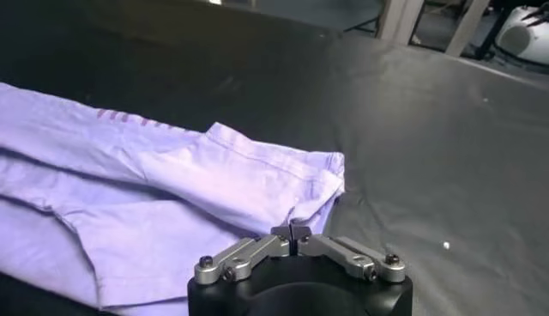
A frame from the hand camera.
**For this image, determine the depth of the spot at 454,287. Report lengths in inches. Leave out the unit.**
9.3

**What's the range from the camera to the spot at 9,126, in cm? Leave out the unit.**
31.9

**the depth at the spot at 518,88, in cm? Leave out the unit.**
44.1

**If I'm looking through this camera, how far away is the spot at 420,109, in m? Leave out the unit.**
0.397

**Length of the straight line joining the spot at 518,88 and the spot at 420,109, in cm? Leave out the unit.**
18.8

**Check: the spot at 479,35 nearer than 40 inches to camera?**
No

